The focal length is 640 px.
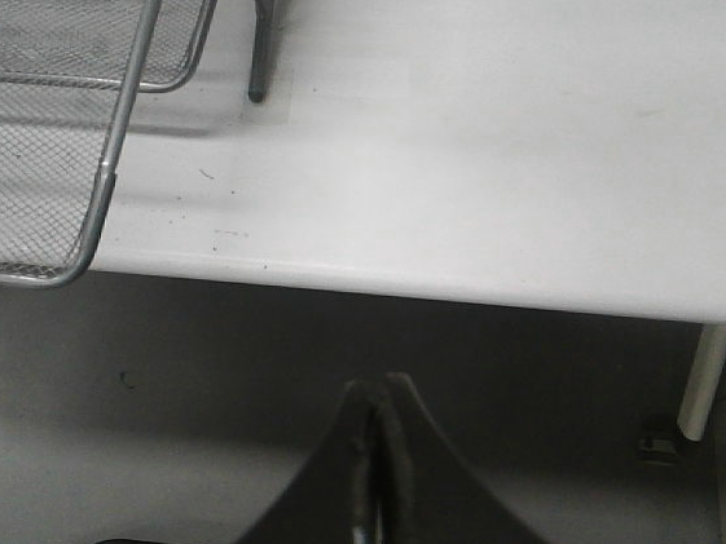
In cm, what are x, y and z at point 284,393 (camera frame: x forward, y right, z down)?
(106.2, -13.0, 20.1)

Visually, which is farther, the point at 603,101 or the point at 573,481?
the point at 573,481

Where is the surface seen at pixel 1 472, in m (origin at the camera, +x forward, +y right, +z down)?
(1.060, -0.586, 0.325)

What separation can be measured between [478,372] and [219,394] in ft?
1.406

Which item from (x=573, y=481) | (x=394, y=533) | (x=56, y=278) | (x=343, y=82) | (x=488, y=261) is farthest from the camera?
(x=573, y=481)

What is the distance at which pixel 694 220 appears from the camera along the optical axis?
0.363 m

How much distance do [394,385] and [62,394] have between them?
112.1 cm

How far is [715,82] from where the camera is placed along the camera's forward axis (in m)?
0.393

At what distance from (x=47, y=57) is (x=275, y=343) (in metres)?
0.724

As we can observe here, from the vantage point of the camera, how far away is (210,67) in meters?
0.412

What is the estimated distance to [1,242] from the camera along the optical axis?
37.9 centimetres

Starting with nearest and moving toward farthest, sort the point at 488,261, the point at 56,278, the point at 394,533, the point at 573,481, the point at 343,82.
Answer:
the point at 394,533 → the point at 56,278 → the point at 488,261 → the point at 343,82 → the point at 573,481

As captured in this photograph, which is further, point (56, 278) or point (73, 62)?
point (73, 62)

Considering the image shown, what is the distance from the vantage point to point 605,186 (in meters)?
0.373

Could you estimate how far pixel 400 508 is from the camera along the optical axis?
0.240ft

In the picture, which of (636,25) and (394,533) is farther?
(636,25)

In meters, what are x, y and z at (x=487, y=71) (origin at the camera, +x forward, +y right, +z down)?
(0.402, 0.079, -0.128)

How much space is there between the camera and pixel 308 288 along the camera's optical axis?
1.211 feet

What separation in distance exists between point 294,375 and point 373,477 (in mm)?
1003

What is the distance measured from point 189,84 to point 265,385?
730 mm

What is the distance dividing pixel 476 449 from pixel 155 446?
0.516 metres

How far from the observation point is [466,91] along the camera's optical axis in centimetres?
39.8

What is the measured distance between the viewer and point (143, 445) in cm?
105.4
